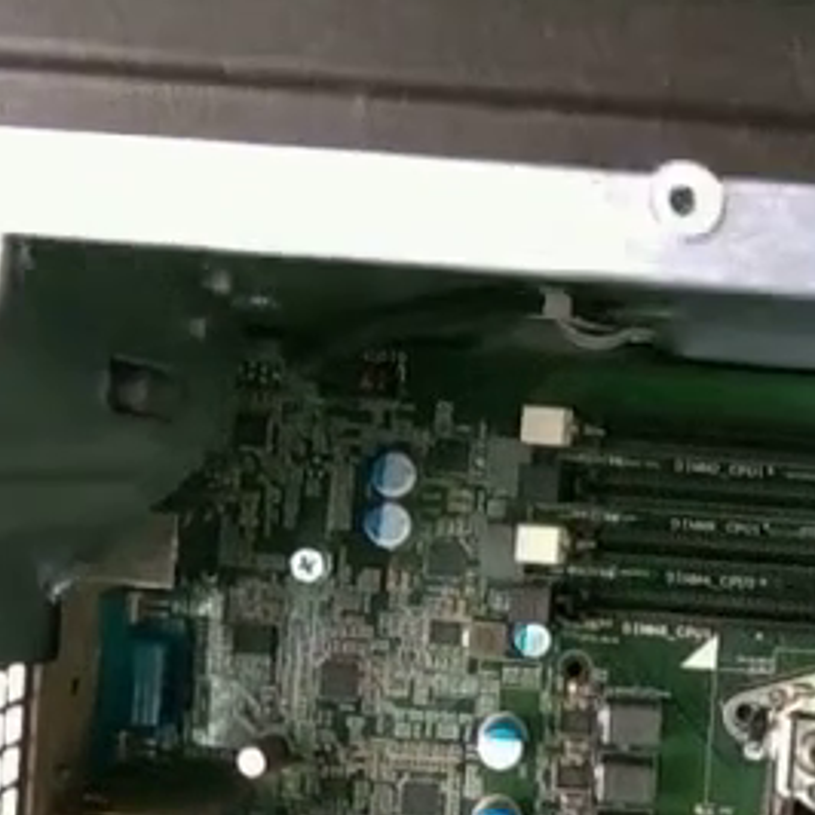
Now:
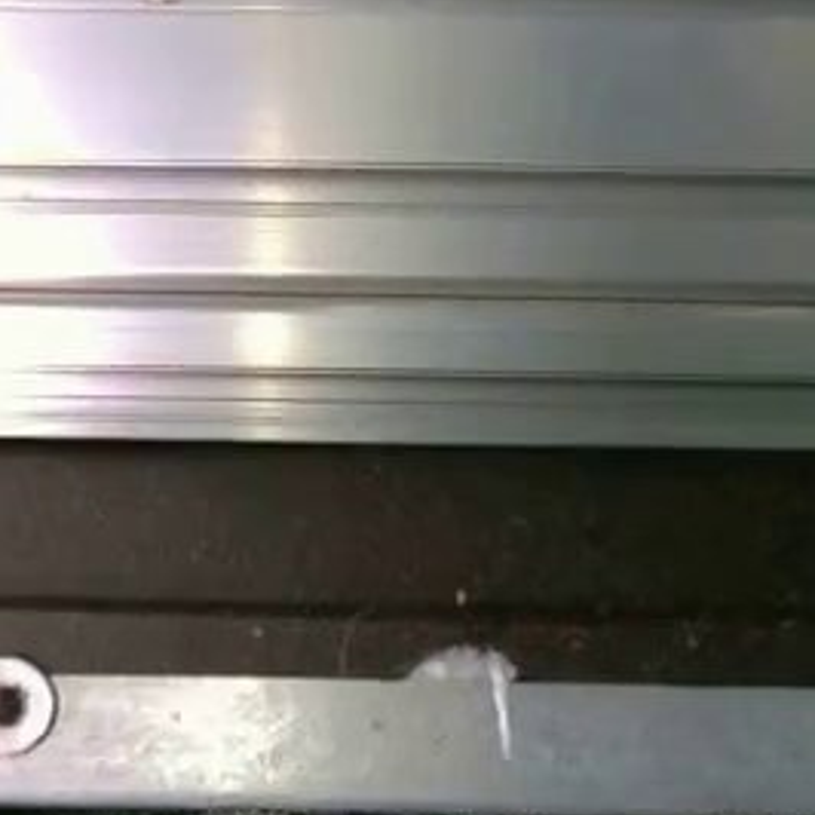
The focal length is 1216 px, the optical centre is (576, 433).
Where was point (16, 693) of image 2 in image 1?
[693, 192]
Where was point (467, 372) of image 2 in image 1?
hidden
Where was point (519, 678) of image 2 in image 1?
out of view
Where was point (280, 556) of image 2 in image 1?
out of view
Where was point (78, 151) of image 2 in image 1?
out of view
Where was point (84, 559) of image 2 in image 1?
[763, 80]
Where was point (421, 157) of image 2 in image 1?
hidden
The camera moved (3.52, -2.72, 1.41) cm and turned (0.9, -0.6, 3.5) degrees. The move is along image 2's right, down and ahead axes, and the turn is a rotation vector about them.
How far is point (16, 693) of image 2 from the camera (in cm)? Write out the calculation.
In image 1: (693, 192)
Lens distortion: small
Without the rotation = (693, 192) rotated by (-0.9, 0.6, -3.5) degrees = (691, 204)
Disparity in x = 691 - 16 = 675 px
Pixels from centre = 691 - 576 = 115 px
Depth = (focal length × move right - pixels from centre × move ahead) / disparity = (1216 × 3.52 - 115 × 1.41) / 675 = (4280.32 - 162.15) / 675 = 4118.17 / 675 = 6.1 cm
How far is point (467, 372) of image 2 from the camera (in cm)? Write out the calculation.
In image 1: hidden, so can't triangulate
Depth ≈ 24.4 cm
